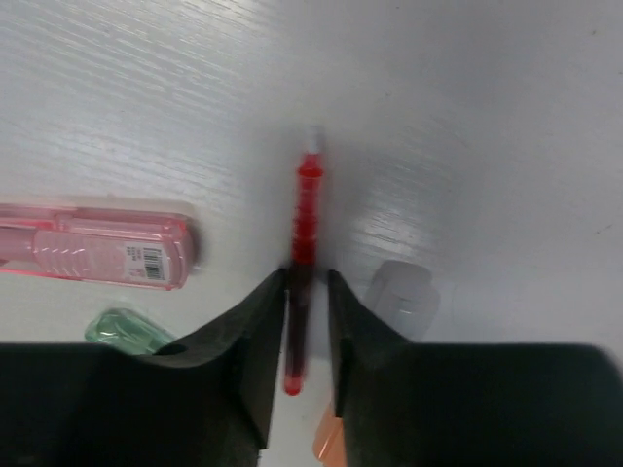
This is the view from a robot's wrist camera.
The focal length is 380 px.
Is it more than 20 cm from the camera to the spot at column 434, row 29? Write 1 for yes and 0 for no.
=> 0
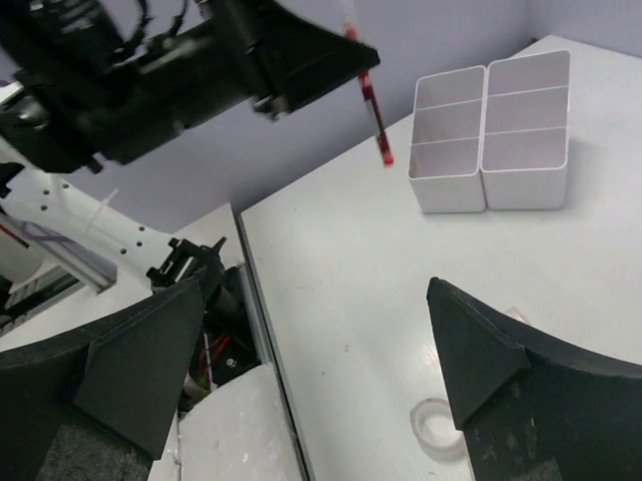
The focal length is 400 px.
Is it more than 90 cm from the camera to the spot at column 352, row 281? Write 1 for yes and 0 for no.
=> 0
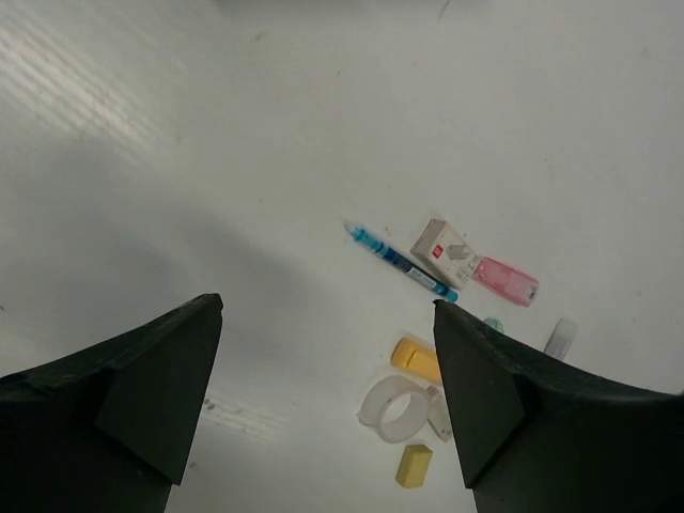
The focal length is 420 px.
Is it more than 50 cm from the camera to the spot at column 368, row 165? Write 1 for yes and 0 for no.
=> 0
